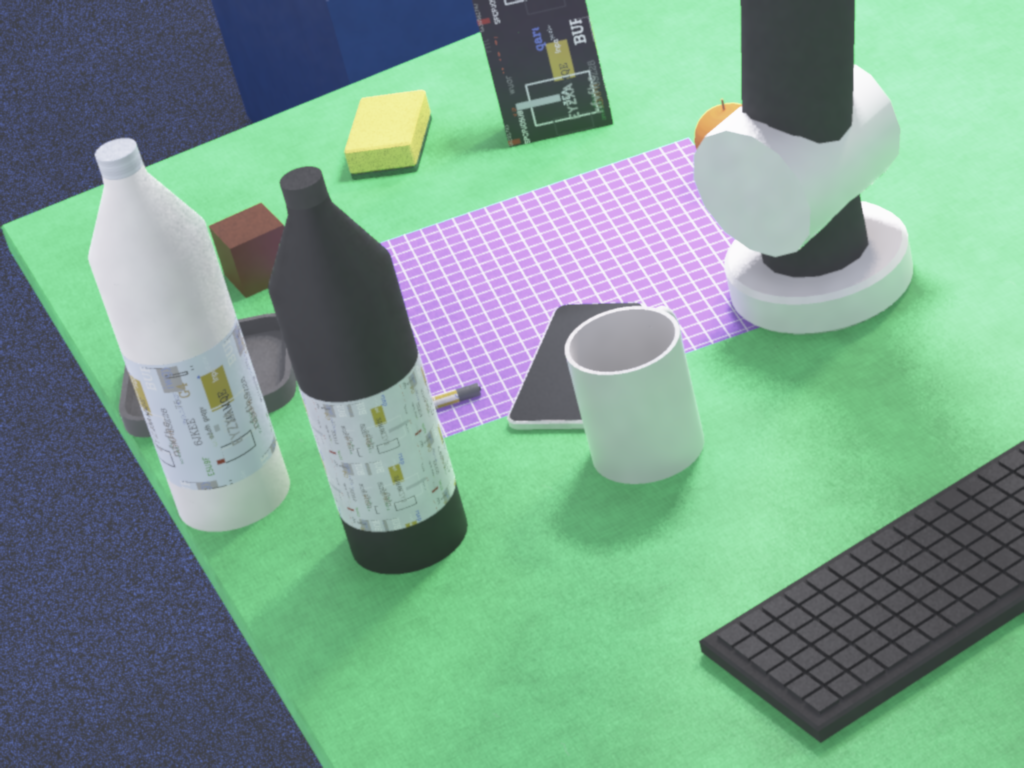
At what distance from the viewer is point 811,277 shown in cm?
224.6

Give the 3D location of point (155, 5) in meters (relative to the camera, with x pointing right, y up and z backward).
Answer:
(-0.585, 0.621, -4.813)

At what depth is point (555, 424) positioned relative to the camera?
2213 millimetres

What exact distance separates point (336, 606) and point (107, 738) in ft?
4.106

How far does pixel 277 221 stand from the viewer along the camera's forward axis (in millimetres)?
2464

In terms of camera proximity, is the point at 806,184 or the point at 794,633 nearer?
the point at 794,633

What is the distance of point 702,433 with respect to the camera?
2.160m

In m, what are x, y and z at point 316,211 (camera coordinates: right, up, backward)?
(-0.132, 0.116, -1.975)

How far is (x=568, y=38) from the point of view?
252.6 centimetres

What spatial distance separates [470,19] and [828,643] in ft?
6.171

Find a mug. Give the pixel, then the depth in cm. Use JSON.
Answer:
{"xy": [635, 394], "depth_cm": 209.3}

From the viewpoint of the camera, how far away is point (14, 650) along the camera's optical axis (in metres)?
3.455

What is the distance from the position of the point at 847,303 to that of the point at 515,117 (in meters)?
0.457

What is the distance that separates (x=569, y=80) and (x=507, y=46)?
0.064 m

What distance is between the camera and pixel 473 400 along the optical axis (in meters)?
2.273

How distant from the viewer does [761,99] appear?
216.1 cm

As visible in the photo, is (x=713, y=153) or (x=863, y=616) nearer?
(x=863, y=616)

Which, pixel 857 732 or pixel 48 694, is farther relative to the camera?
pixel 48 694
